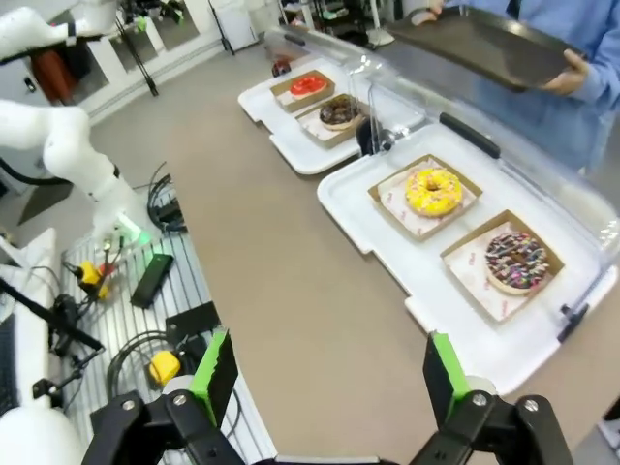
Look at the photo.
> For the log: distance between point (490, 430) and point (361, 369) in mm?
367mm
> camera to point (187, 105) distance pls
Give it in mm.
3091mm
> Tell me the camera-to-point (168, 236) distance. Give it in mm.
892mm
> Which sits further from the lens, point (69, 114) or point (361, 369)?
point (69, 114)
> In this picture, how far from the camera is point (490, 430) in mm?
82mm
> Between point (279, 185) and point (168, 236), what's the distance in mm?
397mm
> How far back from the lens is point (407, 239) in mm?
527mm
